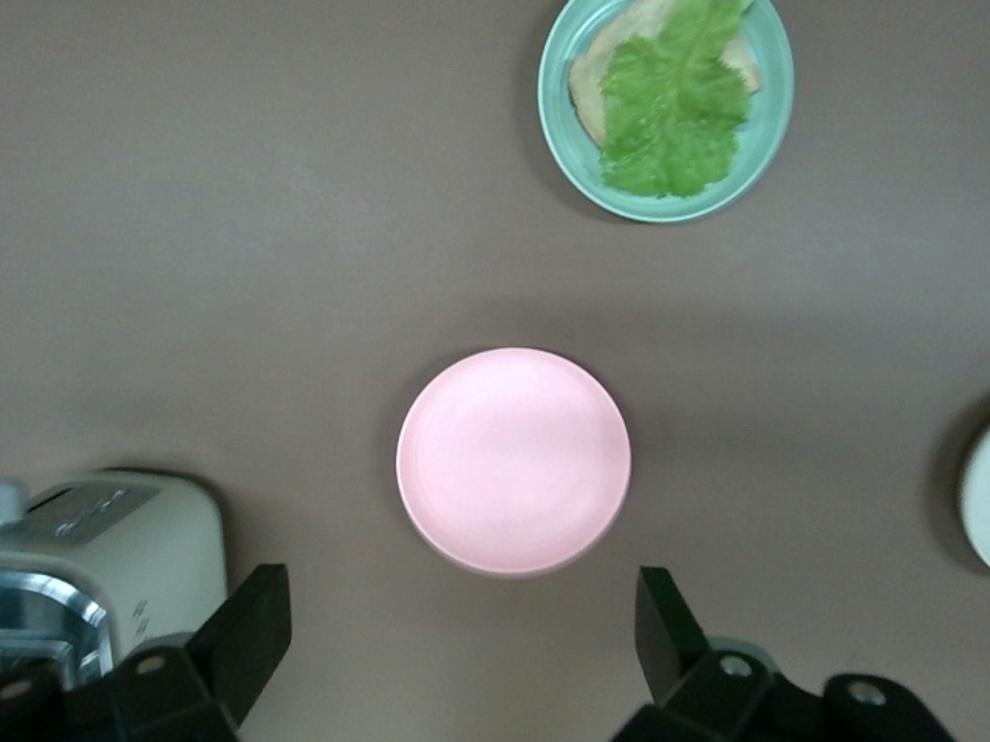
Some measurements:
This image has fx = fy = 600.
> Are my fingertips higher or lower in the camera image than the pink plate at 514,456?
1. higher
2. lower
2
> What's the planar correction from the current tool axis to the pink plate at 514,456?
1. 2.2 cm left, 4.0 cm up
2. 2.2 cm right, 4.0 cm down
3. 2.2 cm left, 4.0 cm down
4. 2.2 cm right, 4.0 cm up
2
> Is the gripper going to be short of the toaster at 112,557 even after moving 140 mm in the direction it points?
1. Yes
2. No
1
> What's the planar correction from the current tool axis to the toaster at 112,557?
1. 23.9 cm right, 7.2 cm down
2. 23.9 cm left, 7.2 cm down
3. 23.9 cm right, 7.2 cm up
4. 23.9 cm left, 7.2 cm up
2
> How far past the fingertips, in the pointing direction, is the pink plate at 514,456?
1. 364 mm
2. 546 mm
1
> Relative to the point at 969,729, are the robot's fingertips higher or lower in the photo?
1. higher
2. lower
1
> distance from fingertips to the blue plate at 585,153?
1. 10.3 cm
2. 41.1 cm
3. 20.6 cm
2
